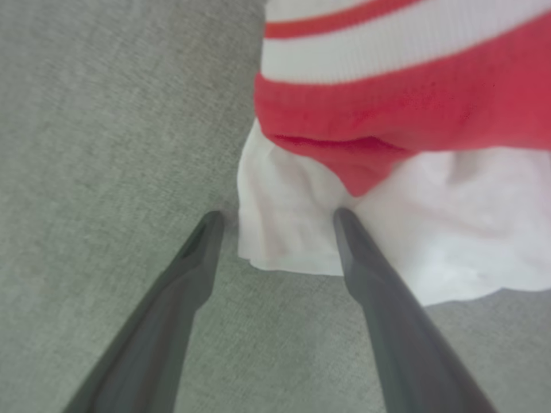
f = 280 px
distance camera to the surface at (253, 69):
9.6 centimeters.
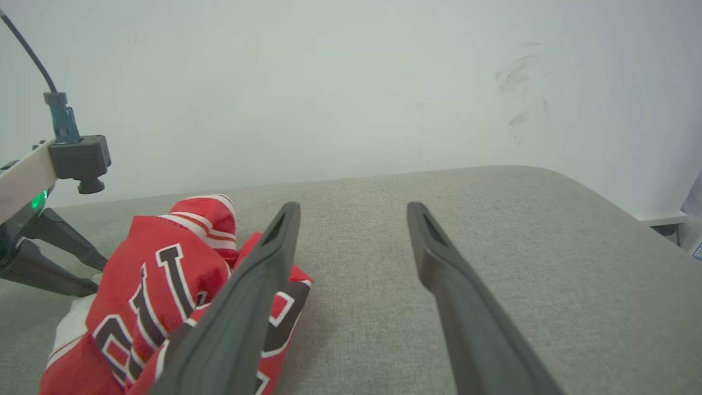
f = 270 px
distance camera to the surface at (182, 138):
59.0 centimeters.
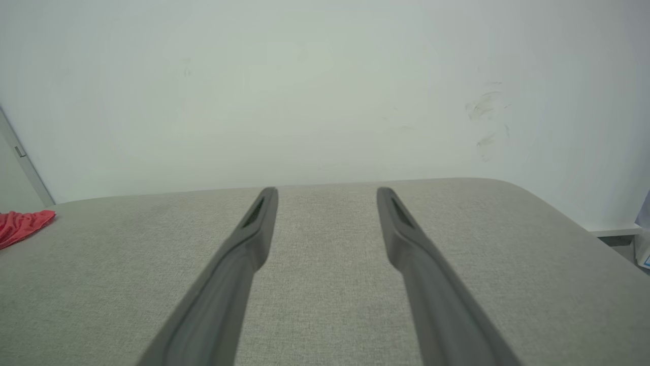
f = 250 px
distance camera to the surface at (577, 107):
59.6 centimeters.
